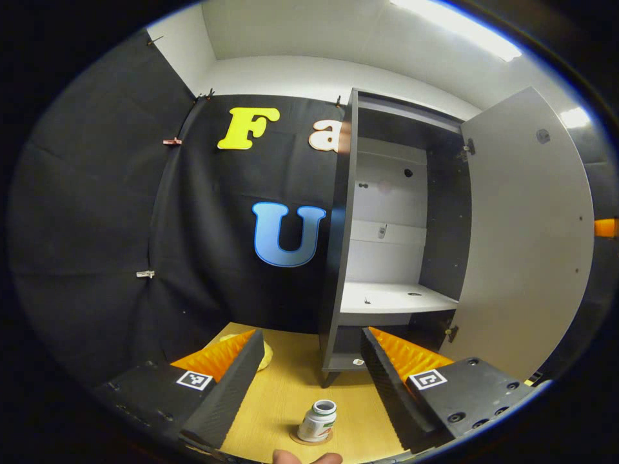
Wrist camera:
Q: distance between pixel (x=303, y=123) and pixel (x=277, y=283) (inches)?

approx. 34.9 inches

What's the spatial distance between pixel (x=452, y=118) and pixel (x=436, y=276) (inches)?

approx. 23.4 inches

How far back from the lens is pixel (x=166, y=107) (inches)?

approx. 24.3 inches

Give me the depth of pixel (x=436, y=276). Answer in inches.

approx. 22.6 inches

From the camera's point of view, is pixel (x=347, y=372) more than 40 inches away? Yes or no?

no

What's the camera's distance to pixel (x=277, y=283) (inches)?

approx. 33.2 inches

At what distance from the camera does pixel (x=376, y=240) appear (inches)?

approx. 27.5 inches

